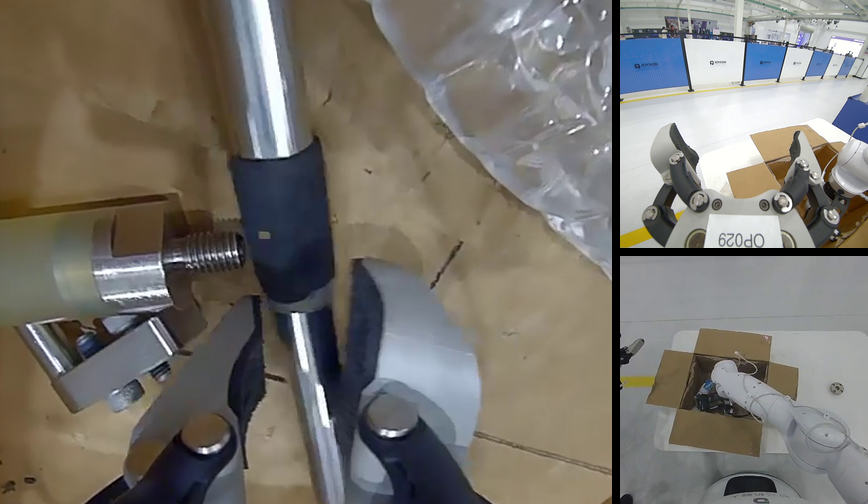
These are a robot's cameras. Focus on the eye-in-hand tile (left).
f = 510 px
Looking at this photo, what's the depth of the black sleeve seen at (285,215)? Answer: ~11.0 centimetres
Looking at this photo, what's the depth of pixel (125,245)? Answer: ~11.5 centimetres
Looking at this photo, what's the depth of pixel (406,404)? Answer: ~8.8 centimetres
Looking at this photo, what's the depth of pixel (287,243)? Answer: ~11.2 centimetres
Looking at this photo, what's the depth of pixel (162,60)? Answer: ~11.1 centimetres
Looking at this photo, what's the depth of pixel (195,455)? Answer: ~8.0 centimetres
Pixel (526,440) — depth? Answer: ~16.4 centimetres
